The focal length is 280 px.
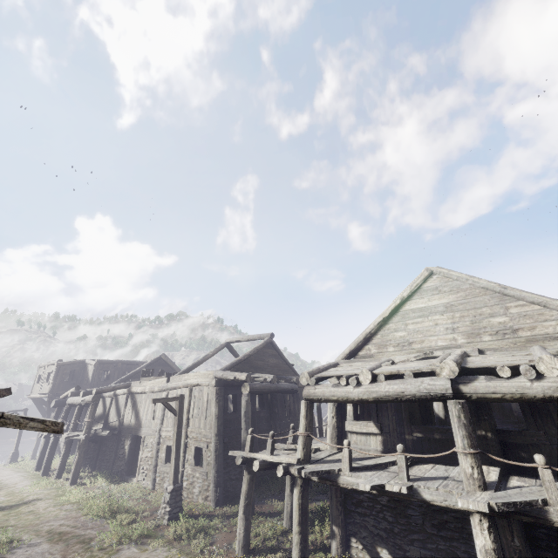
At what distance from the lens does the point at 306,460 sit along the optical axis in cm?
861

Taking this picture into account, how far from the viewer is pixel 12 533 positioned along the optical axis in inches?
420

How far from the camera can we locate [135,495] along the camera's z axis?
14219 millimetres

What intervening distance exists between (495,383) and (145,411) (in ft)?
63.2

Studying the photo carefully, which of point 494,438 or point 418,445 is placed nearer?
point 494,438

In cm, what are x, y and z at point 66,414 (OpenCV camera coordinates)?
(-1568, 1001, 2061)

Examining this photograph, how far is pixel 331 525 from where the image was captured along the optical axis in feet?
30.3

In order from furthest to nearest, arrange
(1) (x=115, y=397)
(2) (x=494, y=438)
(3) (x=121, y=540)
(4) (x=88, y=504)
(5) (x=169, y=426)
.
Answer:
(1) (x=115, y=397), (5) (x=169, y=426), (4) (x=88, y=504), (3) (x=121, y=540), (2) (x=494, y=438)

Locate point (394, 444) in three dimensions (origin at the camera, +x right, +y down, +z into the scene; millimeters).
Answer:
(3749, 5362, 9055)

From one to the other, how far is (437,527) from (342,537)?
3.05m

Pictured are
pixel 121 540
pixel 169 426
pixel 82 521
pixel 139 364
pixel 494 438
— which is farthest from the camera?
pixel 139 364

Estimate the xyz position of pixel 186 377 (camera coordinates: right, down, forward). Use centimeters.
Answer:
(-565, 597, 1697)

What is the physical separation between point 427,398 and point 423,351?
9.96 ft

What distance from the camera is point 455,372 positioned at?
6.75 metres

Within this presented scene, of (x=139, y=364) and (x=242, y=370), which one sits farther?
(x=139, y=364)

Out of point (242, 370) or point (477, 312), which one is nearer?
point (477, 312)

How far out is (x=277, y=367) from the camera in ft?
65.6

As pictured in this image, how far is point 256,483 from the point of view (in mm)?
14648

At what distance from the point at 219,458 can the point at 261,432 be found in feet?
12.2

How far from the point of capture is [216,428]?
1398 centimetres

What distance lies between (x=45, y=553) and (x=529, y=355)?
51.9 feet

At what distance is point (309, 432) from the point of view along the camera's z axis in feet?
29.3

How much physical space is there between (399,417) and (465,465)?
3258mm
